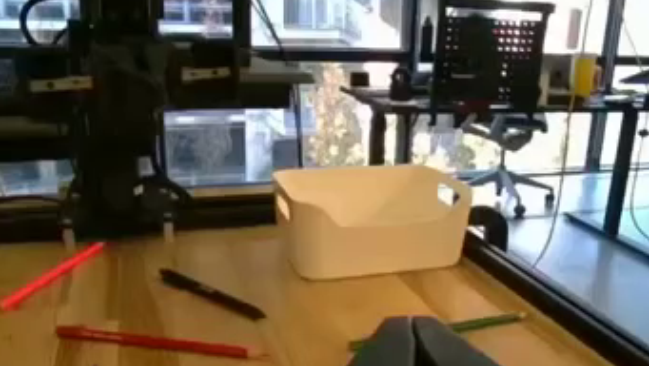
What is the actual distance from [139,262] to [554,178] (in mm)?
3691

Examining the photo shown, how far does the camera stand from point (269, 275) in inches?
24.08

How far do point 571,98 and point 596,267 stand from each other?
787mm

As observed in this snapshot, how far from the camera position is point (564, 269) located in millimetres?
2747

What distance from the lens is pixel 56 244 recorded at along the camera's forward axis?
0.679 metres

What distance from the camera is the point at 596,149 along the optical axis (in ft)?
12.976

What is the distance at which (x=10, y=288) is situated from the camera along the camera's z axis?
57.1cm

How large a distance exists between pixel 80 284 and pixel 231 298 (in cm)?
15.0

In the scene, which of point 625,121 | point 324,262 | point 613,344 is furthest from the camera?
point 625,121

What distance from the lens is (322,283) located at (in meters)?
0.598

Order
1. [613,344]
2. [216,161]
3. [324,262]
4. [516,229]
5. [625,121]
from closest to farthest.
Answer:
[613,344], [324,262], [625,121], [516,229], [216,161]

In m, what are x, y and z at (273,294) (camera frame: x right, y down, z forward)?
(-0.047, 0.104, 0.572)

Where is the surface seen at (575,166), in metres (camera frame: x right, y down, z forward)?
(1.668, -0.106, 4.018)

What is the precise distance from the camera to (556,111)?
8.665 ft

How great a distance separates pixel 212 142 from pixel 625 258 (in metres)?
2.235

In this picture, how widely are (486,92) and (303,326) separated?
2.173 m

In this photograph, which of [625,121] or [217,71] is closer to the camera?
[217,71]

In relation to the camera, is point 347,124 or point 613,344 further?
point 347,124

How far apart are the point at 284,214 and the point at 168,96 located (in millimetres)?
162

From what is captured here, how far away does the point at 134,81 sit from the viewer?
1.802 feet

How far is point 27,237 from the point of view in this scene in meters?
0.694

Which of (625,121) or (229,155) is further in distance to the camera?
(229,155)

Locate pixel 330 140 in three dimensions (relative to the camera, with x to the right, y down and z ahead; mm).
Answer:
(39, -241, 3593)
